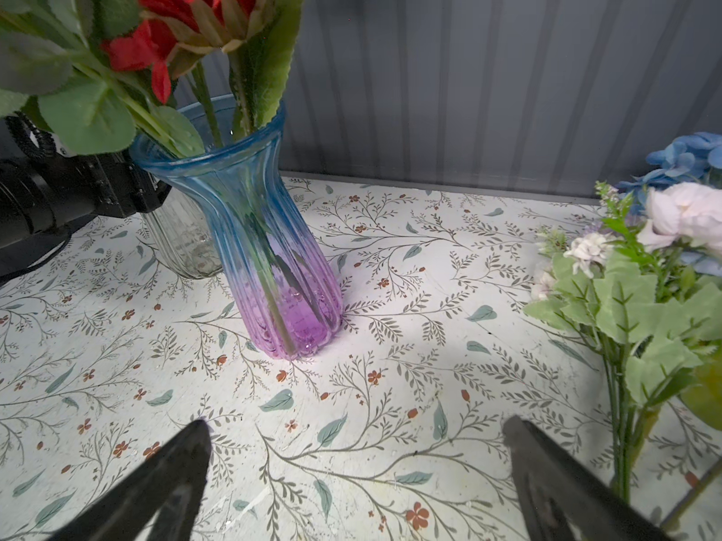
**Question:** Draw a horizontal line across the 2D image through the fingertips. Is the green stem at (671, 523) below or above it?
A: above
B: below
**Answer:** B: below

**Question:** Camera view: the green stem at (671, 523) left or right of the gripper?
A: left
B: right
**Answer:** B: right

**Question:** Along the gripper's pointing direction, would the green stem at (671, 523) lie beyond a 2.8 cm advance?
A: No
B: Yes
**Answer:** B: Yes

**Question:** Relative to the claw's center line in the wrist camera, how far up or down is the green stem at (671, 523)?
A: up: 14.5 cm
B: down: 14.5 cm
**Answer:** B: down: 14.5 cm

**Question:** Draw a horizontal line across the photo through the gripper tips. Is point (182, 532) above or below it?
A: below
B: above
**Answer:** A: below

